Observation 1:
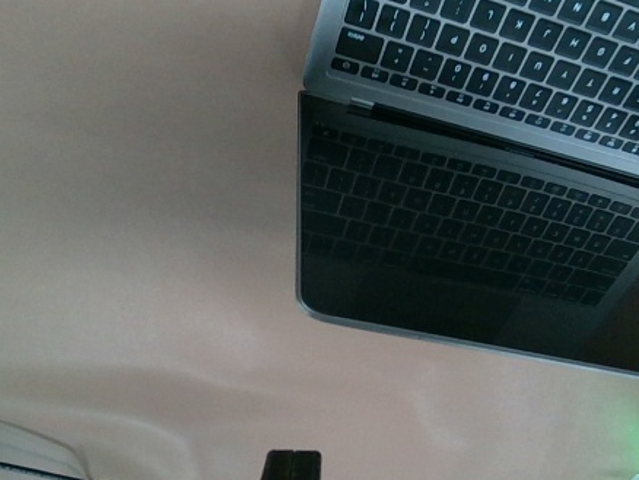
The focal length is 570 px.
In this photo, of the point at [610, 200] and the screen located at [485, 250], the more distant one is the point at [610, 200].
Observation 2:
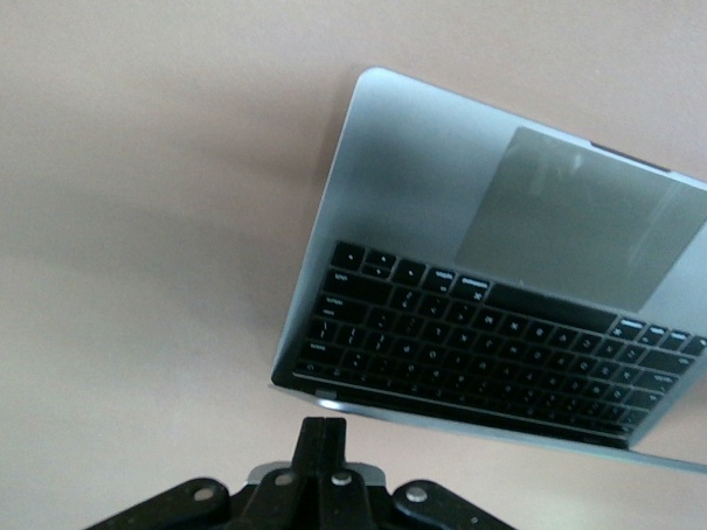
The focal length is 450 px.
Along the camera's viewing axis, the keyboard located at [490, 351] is 12 inches out.
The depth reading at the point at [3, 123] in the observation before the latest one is 14 inches.
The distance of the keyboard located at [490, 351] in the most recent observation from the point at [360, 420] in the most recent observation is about 4 inches.
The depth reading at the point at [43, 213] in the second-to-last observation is 16 inches.
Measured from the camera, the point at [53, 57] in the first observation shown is 13 inches away.
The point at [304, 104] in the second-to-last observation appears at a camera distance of 14 inches.
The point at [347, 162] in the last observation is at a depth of 9 inches.
